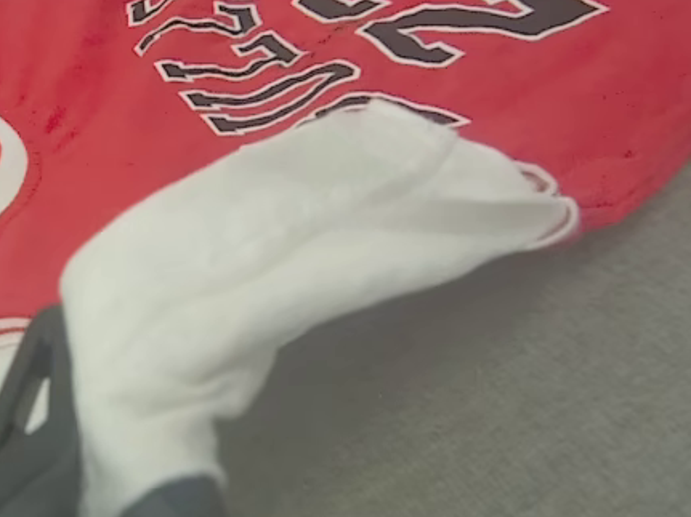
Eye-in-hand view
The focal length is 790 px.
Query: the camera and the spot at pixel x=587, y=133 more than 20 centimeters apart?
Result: yes
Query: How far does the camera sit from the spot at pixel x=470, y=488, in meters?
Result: 0.201 meters
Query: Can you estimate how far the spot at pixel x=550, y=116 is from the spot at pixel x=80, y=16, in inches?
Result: 8.0 inches
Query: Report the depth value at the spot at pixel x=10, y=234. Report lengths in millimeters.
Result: 250 millimeters
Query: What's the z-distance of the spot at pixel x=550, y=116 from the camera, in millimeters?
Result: 287 millimeters
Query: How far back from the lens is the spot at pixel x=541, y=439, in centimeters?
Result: 21.0 centimeters
